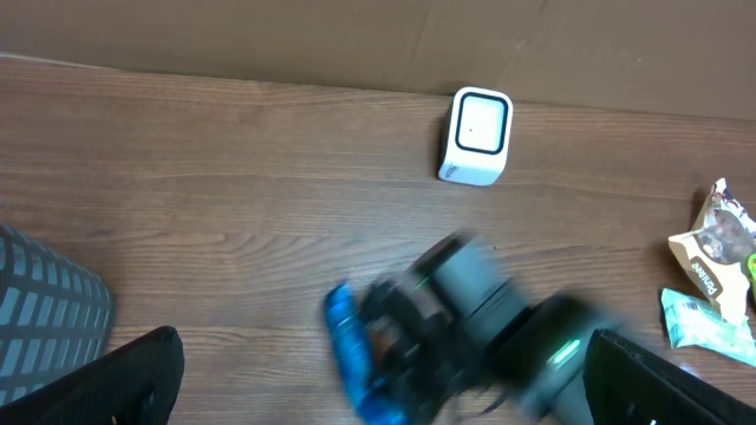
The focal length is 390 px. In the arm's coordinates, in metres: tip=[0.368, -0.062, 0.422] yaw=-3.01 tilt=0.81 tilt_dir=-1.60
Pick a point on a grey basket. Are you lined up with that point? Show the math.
Grey basket: pixel (56, 305)
Going straight down, the gripper lands at: (323, 349)
Error right in the image ≈ -0.239 m
Error up in the image ≈ 0.035 m
Image right, in the arm's axes = (cos(yaw), sin(yaw)) = (cos(-3.01), sin(-3.01)) = (-0.991, -0.131)
Image up, in the arm's axes = (-sin(yaw), cos(yaw)) = (0.131, -0.991)
Move = error right × image right + error up × image up = -0.239 × (-0.991, -0.131) + 0.035 × (0.131, -0.991) = (0.241, -0.003) m
New position = tip + move = (0.368, -0.062) + (0.241, -0.003) = (0.609, -0.065) m
Length of the move = √(0.241² + (-0.003)²) = 0.241 m
Lined up (within 0.02 m)? 0.241 ≥ 0.02, so no
